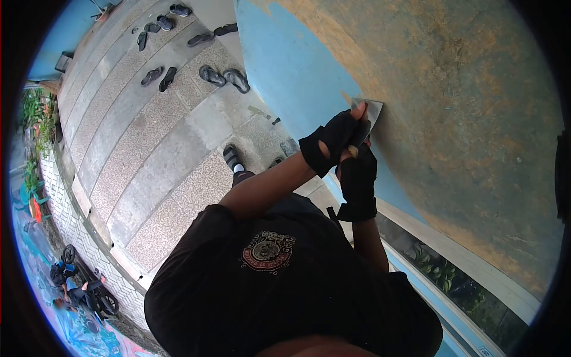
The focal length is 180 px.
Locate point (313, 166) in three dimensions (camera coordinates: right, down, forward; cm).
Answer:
(4.6, -2.1, 35.7)

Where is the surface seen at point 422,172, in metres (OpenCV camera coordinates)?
(0.252, -0.009, 0.282)

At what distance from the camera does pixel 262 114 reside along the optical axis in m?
1.380

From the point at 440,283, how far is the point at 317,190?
285.3cm

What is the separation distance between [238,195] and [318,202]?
140.1 centimetres

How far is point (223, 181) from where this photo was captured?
1453 millimetres

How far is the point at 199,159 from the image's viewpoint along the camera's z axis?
1.364m

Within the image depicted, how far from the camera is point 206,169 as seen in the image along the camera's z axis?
55.41 inches

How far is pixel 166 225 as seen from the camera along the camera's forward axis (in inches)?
55.87

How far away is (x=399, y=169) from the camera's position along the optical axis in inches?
14.20

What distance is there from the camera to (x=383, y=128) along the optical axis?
0.317 metres

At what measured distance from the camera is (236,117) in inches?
53.73

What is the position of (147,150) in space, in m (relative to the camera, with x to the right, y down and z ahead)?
(-1.262, -0.234, 1.246)

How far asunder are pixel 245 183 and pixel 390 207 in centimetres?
49.0

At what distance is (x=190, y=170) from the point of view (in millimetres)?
1375
